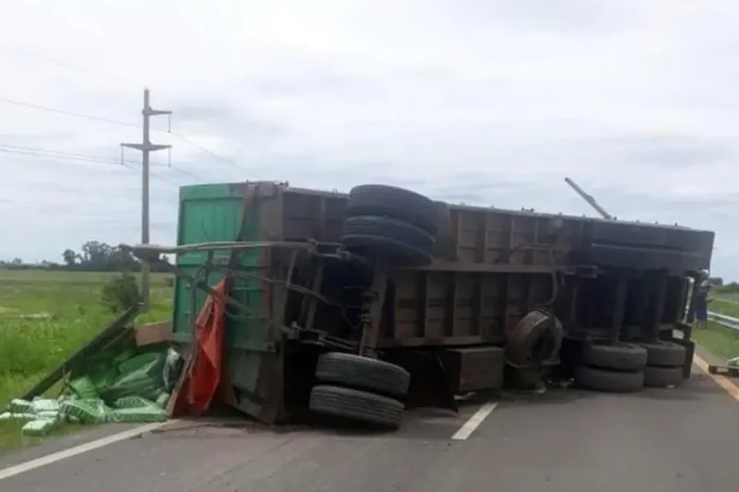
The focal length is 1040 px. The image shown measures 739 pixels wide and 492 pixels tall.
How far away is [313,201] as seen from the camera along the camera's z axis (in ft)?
35.9

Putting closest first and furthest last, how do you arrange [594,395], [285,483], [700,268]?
[285,483] < [594,395] < [700,268]

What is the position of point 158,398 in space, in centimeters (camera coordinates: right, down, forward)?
(-220, 159, 1080)

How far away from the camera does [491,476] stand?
782cm

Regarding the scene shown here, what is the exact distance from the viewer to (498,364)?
13.2 m

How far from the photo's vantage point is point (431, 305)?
12.7 metres

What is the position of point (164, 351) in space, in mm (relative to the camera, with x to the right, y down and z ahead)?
(-2328, 1199, 11773)

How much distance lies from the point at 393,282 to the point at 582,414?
2642mm

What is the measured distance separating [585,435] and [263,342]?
3.31 metres

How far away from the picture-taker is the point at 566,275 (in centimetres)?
1528

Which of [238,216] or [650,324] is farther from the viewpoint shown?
[650,324]

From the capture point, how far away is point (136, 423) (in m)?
9.83

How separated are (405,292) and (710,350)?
47.9ft

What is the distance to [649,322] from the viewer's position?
53.0 feet

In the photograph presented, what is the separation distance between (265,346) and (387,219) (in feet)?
5.91

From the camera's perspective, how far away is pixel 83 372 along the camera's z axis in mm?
11289

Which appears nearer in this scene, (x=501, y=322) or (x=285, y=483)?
(x=285, y=483)

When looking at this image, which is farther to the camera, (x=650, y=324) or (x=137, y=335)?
(x=650, y=324)

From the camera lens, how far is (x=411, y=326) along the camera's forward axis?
12422 mm

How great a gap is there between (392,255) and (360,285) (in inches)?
23.9

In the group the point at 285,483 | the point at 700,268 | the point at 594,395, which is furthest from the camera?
the point at 700,268

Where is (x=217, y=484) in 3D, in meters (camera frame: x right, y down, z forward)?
(-1.05, 1.66, 7.20)

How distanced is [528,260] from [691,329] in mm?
4273
